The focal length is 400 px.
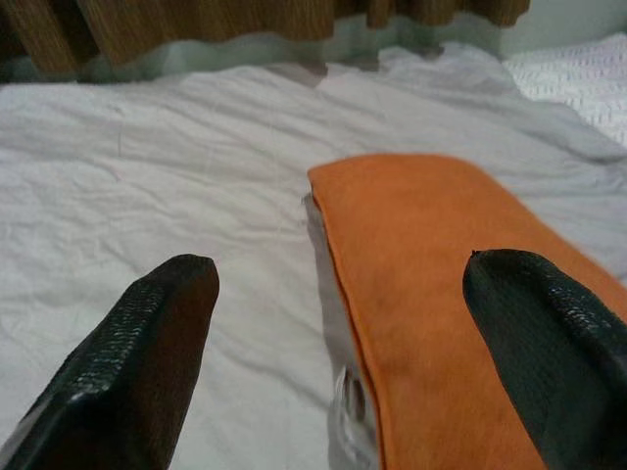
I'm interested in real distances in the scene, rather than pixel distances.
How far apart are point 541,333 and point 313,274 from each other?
0.390m

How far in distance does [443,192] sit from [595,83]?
0.705 metres

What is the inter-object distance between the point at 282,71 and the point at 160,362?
35.80 inches

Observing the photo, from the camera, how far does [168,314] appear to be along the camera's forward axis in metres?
0.070

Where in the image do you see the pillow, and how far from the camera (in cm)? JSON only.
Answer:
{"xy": [442, 285], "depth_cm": 26.6}

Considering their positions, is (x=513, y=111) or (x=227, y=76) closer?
(x=513, y=111)

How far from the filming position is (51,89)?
32.55 inches

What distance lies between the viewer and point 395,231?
0.334 m

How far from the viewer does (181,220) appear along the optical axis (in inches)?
21.34

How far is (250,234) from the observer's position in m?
0.514

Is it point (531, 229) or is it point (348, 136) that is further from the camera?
point (348, 136)

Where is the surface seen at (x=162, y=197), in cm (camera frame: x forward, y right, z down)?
(58.3, -22.9, -5.5)

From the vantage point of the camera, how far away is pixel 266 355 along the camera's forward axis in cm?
38.0

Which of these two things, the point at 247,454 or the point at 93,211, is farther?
the point at 93,211

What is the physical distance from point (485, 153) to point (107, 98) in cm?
74.0

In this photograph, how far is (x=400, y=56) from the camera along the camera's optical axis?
0.912 m

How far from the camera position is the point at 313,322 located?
1.329 ft

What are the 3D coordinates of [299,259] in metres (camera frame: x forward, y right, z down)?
(0.476, -0.022, 0.031)
